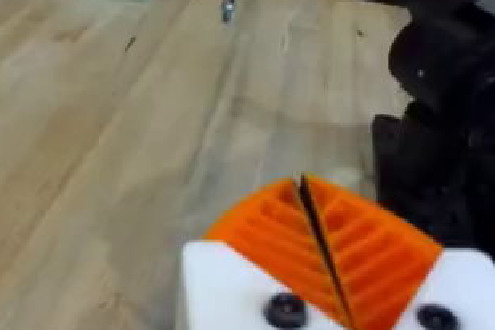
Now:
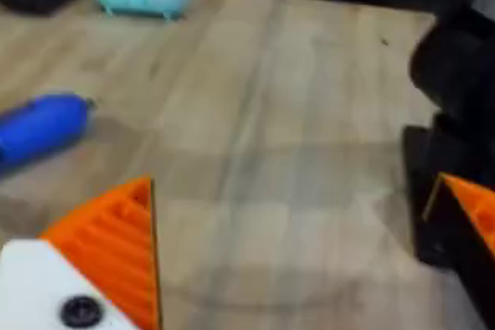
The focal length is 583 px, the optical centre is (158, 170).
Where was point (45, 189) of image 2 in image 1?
[11, 157]
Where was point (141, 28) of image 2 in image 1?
[117, 3]
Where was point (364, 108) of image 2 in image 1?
[337, 95]
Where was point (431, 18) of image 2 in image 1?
[407, 13]
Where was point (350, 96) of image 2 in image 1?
[323, 83]
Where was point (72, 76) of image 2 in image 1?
[45, 45]
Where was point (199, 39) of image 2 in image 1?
[176, 17]
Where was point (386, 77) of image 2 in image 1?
[361, 67]
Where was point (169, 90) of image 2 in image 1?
[143, 65]
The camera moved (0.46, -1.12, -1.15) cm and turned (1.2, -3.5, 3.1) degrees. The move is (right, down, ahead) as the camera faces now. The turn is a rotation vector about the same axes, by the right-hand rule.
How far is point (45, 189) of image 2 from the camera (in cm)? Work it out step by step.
Same point in image 1: (11, 157)
Lens distortion: small
With the camera's turn undone = (11, 157) rotated by (-1.2, 3.5, -3.1) degrees = (48, 176)
Parallax in y = 176 − 189 = -13 px
Pixels from centre = 176 − 170 = 6 px
Depth = (focal length × move down − pixels from centre × move ahead) / parallax = (583 × (-1.12) − 6 × (-1.15)) / (-13) = (-652.96 − (-6.9)) / (-13) = -646.06 / (-13) = 49.7 cm
